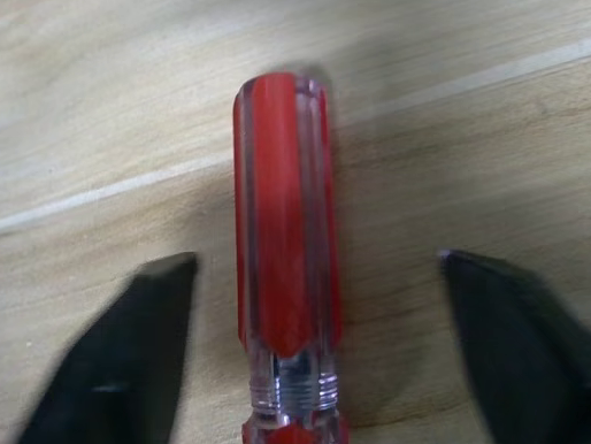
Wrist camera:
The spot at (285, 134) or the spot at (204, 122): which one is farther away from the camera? the spot at (204, 122)
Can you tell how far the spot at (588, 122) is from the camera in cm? approx. 11.2 centimeters
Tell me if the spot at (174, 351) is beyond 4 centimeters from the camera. yes
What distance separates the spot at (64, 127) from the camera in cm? approx. 14.2 centimeters
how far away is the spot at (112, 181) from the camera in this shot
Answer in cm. approx. 13.6 centimeters
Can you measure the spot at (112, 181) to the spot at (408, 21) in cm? approx. 9.7 centimeters
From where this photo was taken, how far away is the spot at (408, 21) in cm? approx. 12.5 centimeters
